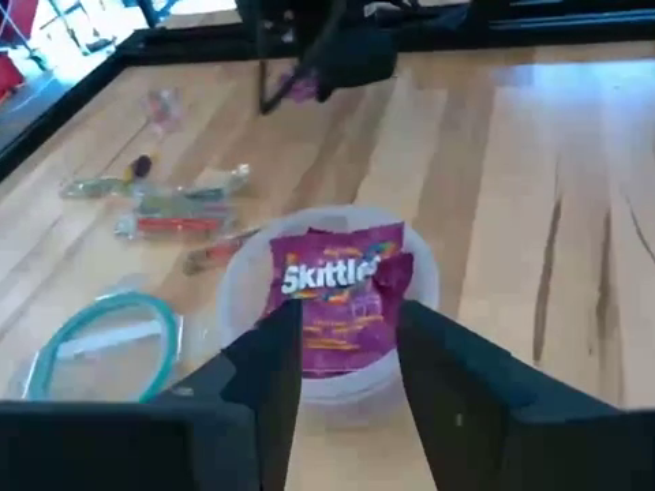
Q1. Is the spot at 506,116 located more distant from the camera compared to the teal-rimmed bowl located at 107,347? Answer yes or no.
A1. yes

Q2. Measured from the camera, is the spot at 142,45 farther than the spot at 644,430? Answer yes or no.
A2. yes

Q3. Can you tell how far the spot at 274,195 is from the camera? I need it in millimetres.
A3. approximately 407 millimeters

Q4. Compute the depth of the spot at 448,164 in camera coordinates. I need it in millimetres.
A4. approximately 390 millimeters

Q5. The teal-rimmed bowl located at 107,347 and the spot at 644,430: distance? I need it in millimetres.
A5. approximately 347 millimeters

